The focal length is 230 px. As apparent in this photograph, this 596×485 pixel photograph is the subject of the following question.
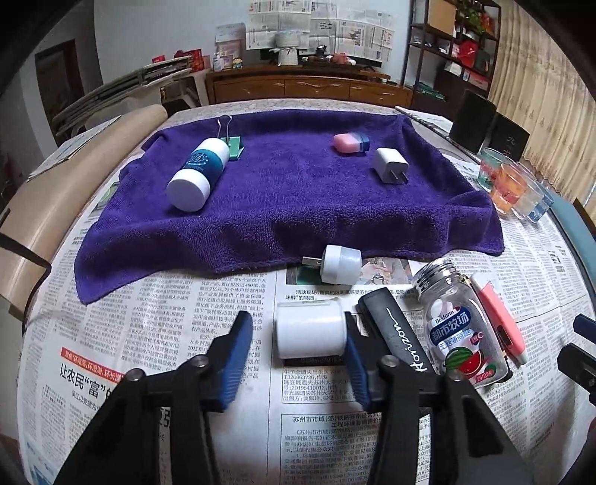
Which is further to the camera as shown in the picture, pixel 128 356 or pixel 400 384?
pixel 128 356

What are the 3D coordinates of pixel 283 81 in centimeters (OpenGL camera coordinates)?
(-9.2, 145.4, -145.3)

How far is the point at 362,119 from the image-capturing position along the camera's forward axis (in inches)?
9.98

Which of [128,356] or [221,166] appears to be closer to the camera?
[128,356]

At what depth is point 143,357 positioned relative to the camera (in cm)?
10.6

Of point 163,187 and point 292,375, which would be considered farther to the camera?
point 163,187

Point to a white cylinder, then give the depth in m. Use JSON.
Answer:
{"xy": [311, 331], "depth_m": 0.098}

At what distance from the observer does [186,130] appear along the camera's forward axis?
0.236 m

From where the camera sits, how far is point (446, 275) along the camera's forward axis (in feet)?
0.357

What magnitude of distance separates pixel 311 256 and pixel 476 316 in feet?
0.336

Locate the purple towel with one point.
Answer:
(298,201)

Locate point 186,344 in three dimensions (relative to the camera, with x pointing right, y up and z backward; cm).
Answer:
(-6.2, -4.8, -11.4)

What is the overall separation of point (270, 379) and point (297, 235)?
0.263 ft

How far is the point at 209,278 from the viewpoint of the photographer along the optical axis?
141 millimetres

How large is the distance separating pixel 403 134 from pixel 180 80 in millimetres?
1983

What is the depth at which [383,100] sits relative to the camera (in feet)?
5.077

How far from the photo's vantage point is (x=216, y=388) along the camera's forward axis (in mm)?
65

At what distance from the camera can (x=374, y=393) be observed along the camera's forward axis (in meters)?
0.063

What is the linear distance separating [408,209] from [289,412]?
13.4 centimetres
